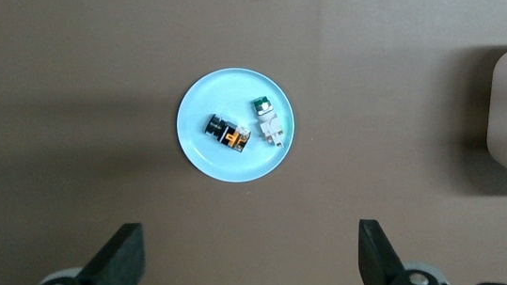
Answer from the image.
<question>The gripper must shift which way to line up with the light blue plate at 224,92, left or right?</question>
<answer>left</answer>
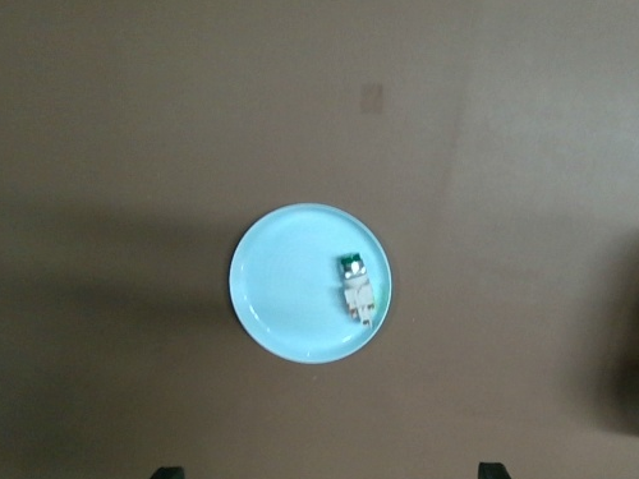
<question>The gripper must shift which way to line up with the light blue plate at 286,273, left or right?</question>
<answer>left</answer>
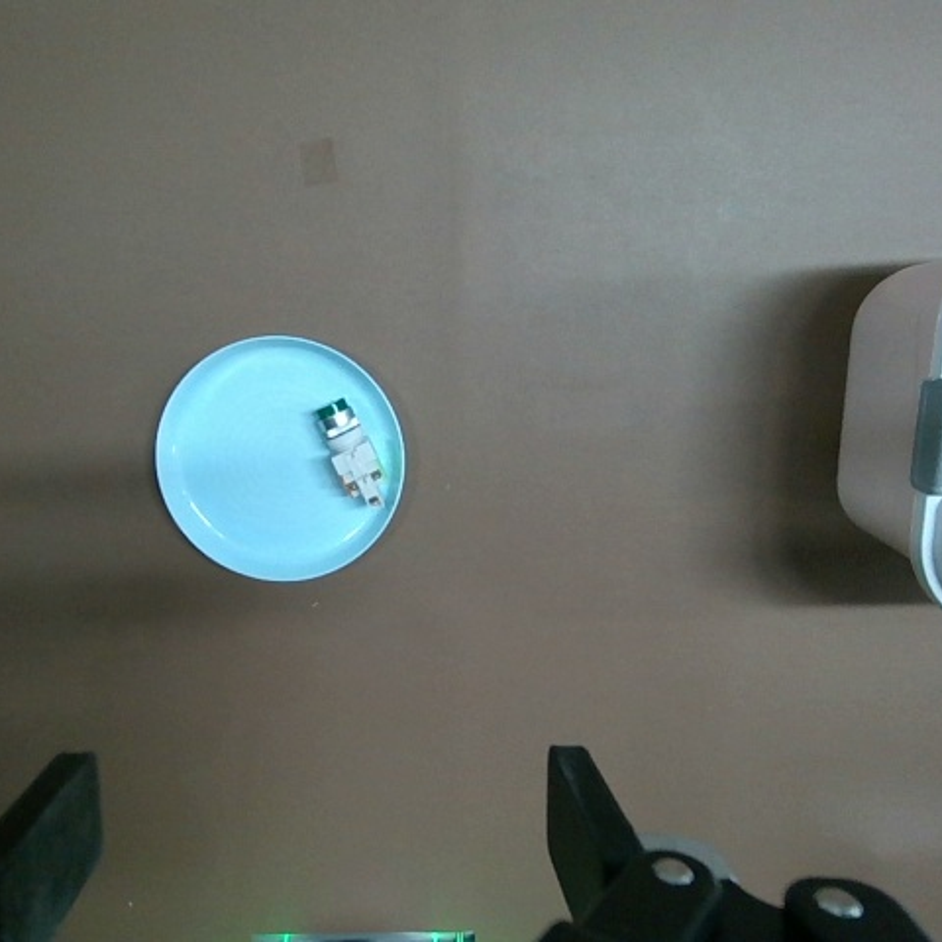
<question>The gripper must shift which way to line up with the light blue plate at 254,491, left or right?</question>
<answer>left</answer>
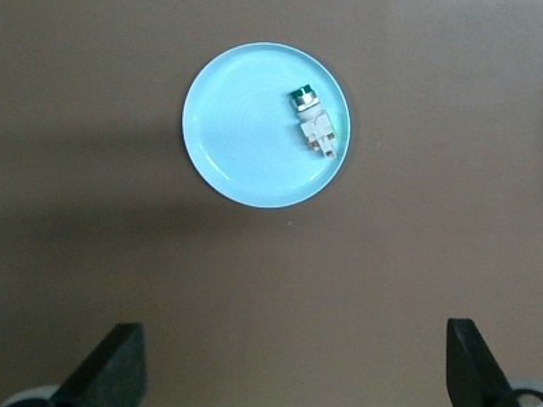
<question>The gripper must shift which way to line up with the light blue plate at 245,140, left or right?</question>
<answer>left</answer>
